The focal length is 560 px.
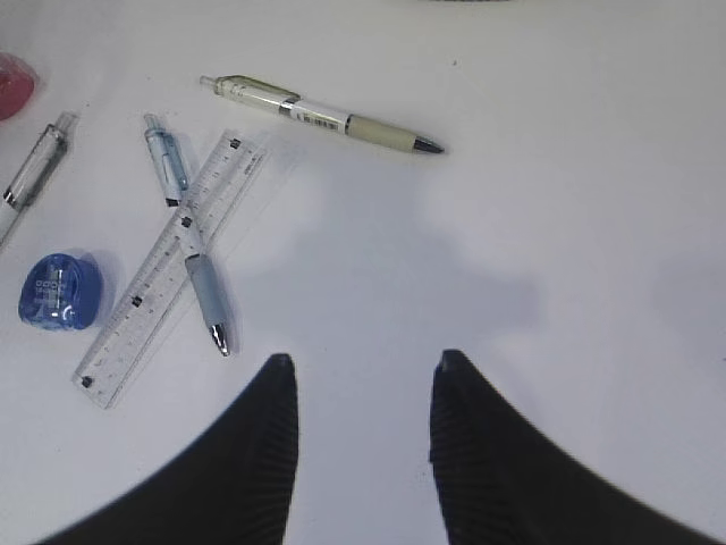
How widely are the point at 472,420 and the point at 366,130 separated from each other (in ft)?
0.771

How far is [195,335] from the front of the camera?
29.6 centimetres

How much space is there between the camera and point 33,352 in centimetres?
30.7

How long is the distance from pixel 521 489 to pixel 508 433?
1.5cm

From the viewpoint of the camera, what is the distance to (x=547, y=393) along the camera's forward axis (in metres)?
0.265

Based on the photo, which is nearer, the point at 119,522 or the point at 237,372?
the point at 119,522

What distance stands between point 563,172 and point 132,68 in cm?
26.1

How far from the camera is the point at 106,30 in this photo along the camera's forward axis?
0.354 metres

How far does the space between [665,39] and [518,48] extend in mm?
76

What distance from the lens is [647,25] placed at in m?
0.305

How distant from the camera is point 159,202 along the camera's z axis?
31.9 centimetres

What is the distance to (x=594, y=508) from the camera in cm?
6.6

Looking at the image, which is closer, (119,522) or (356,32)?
(119,522)

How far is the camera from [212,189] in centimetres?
31.3

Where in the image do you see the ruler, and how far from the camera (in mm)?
[171,269], 303 mm

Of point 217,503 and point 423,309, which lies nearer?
point 217,503

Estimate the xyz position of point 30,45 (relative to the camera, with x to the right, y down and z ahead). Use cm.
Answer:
(-21.5, -13.1, 36.0)

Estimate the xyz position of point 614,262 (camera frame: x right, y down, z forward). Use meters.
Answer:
(0.123, 0.006, 0.275)
